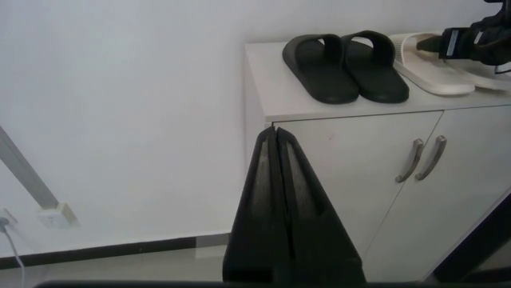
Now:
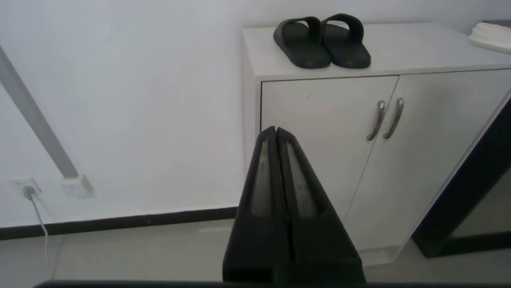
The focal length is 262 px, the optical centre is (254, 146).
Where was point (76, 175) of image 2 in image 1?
[56, 205]
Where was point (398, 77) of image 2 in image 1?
[442, 112]
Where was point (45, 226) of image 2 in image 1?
[20, 258]
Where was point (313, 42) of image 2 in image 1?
[332, 65]
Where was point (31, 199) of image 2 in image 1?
[5, 231]
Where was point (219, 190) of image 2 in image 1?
[217, 216]
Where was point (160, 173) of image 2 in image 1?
[151, 200]
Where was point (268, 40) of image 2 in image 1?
[276, 60]
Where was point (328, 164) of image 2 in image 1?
[347, 208]
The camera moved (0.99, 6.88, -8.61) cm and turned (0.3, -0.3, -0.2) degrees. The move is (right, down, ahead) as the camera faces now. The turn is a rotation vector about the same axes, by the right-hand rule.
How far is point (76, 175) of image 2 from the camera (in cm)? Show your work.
In image 1: (56, 205)
Lens distortion: small
Corrected for the turn = (56, 205) rotated by (-0.3, 0.3, 0.2) degrees = (58, 206)
Shift in y = 206 - 175 = 31 px
Pixels from centre = 206 - 146 = 60 px
Depth = (focal length * move down - pixels from centre * move ahead) / shift = (262 * 6.88 - 60 * (-8.61)) / 31 = (1802.56 - (-516.6)) / 31 = 2319.16 / 31 = 74.8 cm
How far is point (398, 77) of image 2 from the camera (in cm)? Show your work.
In image 1: (442, 112)
Lens distortion: small
Corrected for the turn = (442, 112) rotated by (-0.3, 0.3, 0.2) degrees = (444, 114)
Shift in x = 444 - 398 = 46 px
Pixels from centre = 444 - 254 = 190 px
Depth = (focal length * move right - pixels from centre * move ahead) / shift = (262 * 0.99 - 190 * (-8.61)) / 46 = (259.38 - (-1635.9)) / 46 = 1895.28 / 46 = 41.2 cm
